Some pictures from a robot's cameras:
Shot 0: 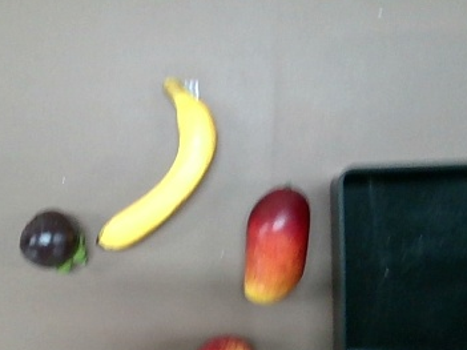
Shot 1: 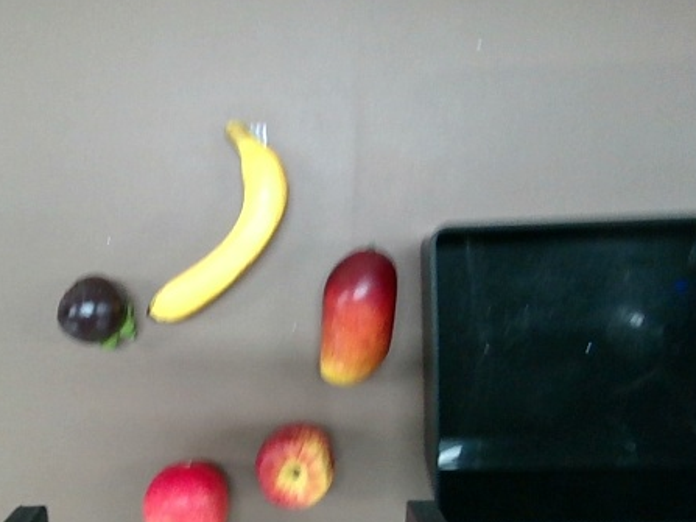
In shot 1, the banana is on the left.
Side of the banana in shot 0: left.
